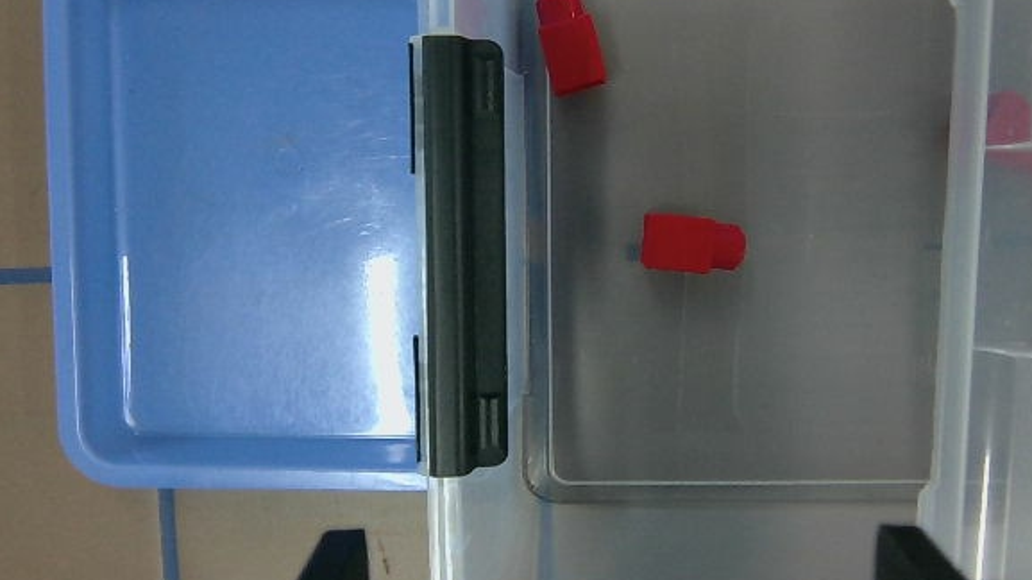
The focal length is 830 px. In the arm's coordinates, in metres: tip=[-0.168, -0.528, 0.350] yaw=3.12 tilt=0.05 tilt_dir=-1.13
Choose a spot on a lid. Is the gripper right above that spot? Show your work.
Lid: pixel (233, 226)
Going straight down, the gripper lands at: (595, 295)
Gap right in the image ≈ -0.223 m
Gap up in the image ≈ 0.044 m
Image right, in the arm's axes = (cos(yaw), sin(yaw)) = (cos(3.12), sin(3.12)) = (-1.000, 0.022)
Image up, in the arm's axes = (-sin(yaw), cos(yaw)) = (-0.022, -1.000)
Move = gap right × image right + gap up × image up = -0.223 × (-1.000, 0.022) + 0.044 × (-0.022, -1.000) = (0.222, -0.049) m
New position = tip + move = (-0.168, -0.528) + (0.222, -0.049) = (0.054, -0.577) m
Length of the move = √(0.222² + (-0.049)²) = 0.227 m
Lined up (within 0.02 m)? 0.227 ≥ 0.02, so no
